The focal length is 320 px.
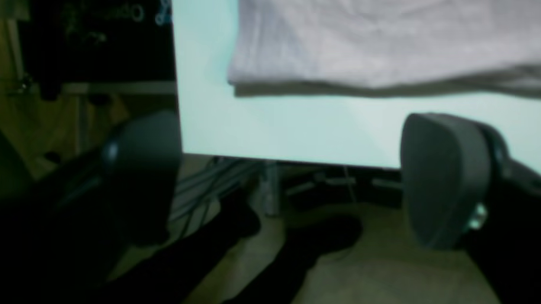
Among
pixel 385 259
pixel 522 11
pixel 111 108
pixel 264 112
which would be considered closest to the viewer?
pixel 522 11

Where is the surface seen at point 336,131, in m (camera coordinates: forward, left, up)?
(0.225, -0.047, 0.014)

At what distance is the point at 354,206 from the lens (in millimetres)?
1018

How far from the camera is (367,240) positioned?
1013 mm

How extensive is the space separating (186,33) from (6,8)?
2.843 ft

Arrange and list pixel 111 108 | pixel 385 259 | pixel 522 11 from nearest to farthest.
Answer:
1. pixel 522 11
2. pixel 385 259
3. pixel 111 108

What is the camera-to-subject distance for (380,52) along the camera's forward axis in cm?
20.2

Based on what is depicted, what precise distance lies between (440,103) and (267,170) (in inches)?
36.59

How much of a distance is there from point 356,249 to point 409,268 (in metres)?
0.170

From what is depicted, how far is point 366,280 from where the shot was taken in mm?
1035

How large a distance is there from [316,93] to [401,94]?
0.057 m

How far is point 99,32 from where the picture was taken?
33.96 inches

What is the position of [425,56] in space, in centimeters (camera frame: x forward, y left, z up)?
(19.3, -9.7, 5.9)

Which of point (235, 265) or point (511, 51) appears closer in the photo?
point (511, 51)

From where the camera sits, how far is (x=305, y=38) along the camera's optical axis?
0.220 metres

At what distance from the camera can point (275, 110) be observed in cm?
24.1

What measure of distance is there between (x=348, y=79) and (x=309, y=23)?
4.6 centimetres

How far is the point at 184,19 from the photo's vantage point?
0.257 meters

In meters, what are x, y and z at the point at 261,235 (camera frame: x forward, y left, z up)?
(1.192, 0.029, -0.310)

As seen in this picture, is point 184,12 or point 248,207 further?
point 248,207

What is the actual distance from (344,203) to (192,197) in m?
0.512

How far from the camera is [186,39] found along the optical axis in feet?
0.853
